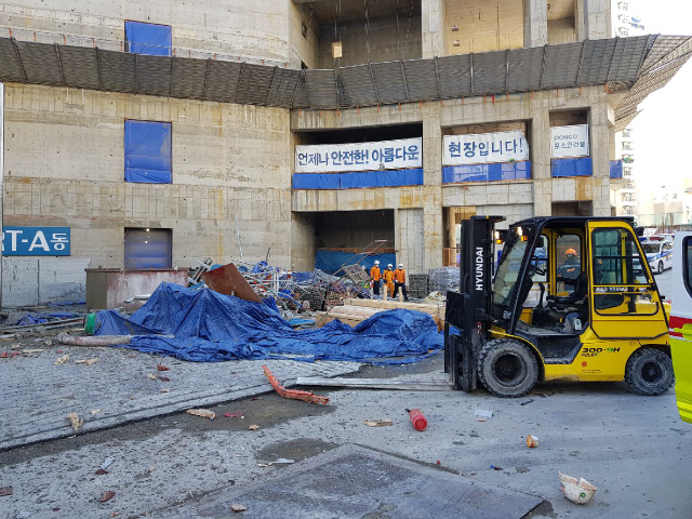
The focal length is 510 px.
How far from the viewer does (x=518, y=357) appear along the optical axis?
7125mm

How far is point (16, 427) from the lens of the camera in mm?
5879

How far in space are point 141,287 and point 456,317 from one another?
1215cm

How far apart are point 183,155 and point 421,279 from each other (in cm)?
1316

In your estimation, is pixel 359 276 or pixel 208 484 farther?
pixel 359 276

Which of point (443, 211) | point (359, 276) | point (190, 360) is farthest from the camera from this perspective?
point (443, 211)

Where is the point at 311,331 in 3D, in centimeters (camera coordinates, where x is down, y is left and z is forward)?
(175, 83, 1233)

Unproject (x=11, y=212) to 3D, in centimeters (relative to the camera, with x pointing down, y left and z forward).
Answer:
(-206, 1468, 2225)

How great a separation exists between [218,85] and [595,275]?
2168 cm

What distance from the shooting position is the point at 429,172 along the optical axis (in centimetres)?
2577

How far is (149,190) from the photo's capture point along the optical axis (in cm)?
2403

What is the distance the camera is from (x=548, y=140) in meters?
24.6

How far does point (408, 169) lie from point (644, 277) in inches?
778

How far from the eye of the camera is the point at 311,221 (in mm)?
29656

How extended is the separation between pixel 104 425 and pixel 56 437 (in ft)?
1.68

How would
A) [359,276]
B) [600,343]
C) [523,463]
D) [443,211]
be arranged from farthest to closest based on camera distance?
[443,211] > [359,276] > [600,343] > [523,463]

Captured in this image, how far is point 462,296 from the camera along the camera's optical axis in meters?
7.46

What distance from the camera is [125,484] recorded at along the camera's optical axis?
4.47m

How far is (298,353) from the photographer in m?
10.5

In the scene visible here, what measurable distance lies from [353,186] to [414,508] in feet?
76.6

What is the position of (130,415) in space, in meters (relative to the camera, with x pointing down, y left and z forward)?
(1.97, 2.71, 6.38)

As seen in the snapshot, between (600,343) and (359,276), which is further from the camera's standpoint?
(359,276)
